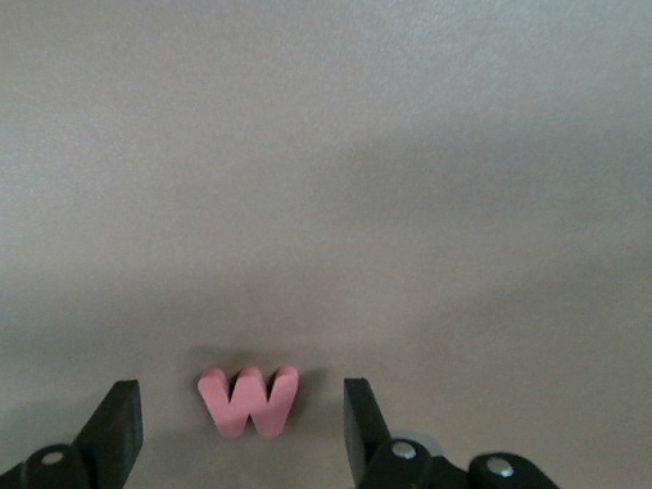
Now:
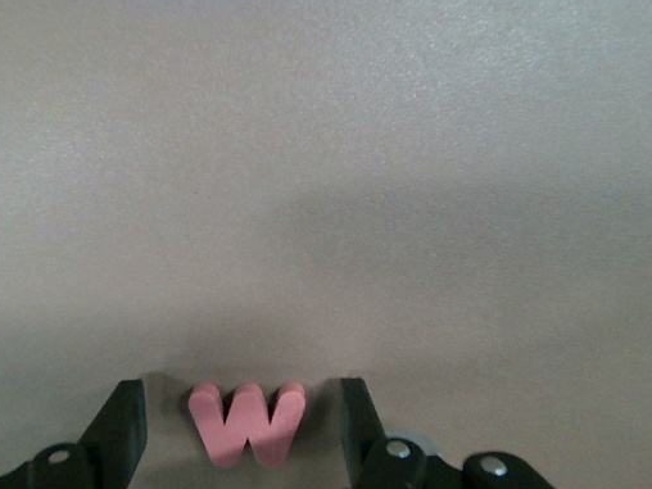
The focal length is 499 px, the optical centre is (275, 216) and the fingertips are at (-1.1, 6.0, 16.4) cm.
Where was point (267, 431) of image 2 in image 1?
[266, 408]
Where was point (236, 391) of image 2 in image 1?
[239, 375]
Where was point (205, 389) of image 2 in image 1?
[211, 371]
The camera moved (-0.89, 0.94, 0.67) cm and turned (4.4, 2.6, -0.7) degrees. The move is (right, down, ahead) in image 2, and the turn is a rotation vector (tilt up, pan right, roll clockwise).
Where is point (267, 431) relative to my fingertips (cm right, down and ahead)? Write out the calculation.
Match in image 1: (266, 408)
Lens distortion: small
Without the rotation = (266, 408) rotated by (-4.4, -2.6, 0.7) degrees = (240, 454)
Disparity in x = 240 - 267 = -27 px
Pixels from centre = 240 - 275 = -35 px
Depth = (focal length * move right - pixels from centre * move ahead) / disparity = (499 * (-0.89) - (-35) * 0.67) / (-27) = (-444.11 - (-23.45)) / (-27) = -420.66 / (-27) = 15.6 cm
Right of the camera = (x - centre x) * depth / focal length = (267 - 275) * 15.6 / 499 = -0.3 cm
Down from the camera = (y - centre y) * depth / focal length = (431 - 216) * 15.6 / 499 = 6.7 cm
From the fingertips = (right, down, depth) - fingertips = (-0.3, 6.7, 15.6) - (-1.1, 6.0, 16.4) = (0.8, 0.7, -0.8) cm
If I closed now, would that point be between the fingertips? yes
